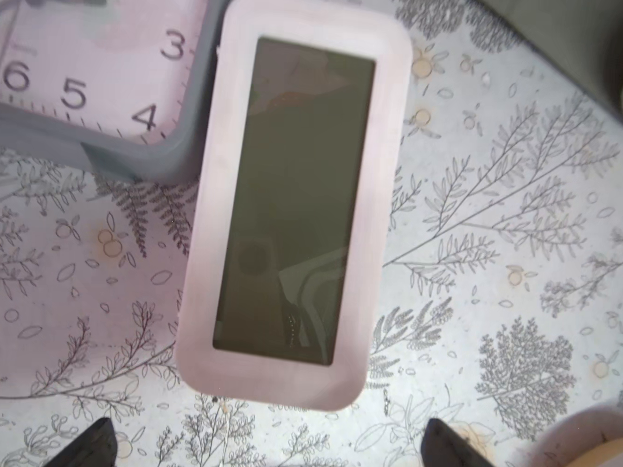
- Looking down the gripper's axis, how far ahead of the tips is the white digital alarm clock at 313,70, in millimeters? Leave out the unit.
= 64
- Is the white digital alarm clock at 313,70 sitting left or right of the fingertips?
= right
